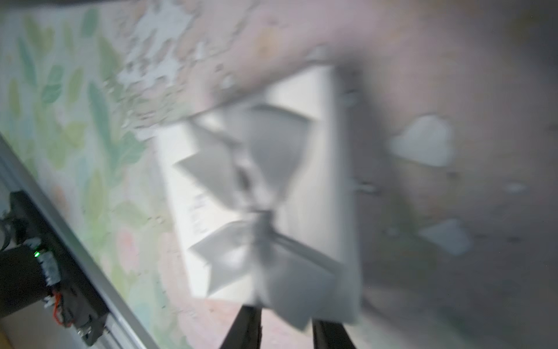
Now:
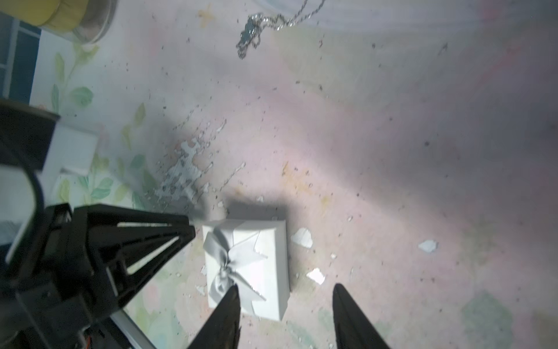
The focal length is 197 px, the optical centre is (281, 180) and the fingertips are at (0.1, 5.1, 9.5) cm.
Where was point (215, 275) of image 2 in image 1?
[220, 232]
